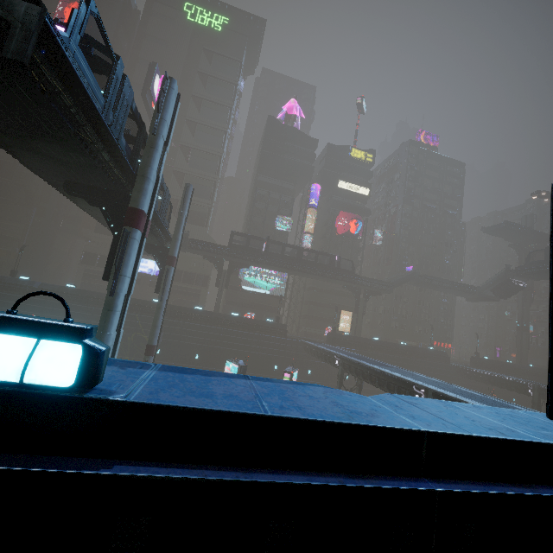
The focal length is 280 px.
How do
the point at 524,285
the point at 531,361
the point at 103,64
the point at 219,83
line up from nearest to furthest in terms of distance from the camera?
the point at 103,64
the point at 524,285
the point at 219,83
the point at 531,361

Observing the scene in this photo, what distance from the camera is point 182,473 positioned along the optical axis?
173cm

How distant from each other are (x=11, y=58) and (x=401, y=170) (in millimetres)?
73474

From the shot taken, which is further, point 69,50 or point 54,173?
point 54,173

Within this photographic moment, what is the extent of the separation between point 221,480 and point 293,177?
62706mm

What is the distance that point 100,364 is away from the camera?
1.84m

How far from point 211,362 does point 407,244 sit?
4939 centimetres

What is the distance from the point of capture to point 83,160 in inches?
484

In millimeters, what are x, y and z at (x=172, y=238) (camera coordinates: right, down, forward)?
(-10761, -3885, 28578)

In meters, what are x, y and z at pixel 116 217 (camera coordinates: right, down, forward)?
(-8.73, -3.22, 15.05)

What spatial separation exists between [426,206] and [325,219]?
80.3 ft

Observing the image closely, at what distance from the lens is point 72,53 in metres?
8.70

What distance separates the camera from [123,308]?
15180 millimetres

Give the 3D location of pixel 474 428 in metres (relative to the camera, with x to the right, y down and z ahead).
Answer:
(1.87, 1.43, 2.60)

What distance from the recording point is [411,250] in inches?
2559

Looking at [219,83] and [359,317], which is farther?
[219,83]

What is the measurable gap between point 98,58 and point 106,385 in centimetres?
1623

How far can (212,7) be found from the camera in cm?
6550

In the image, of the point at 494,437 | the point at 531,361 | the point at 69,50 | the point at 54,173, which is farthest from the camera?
the point at 531,361

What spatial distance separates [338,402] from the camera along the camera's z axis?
2674mm

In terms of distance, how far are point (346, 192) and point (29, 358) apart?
2600 inches

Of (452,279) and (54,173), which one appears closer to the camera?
(54,173)

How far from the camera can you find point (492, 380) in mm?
44188
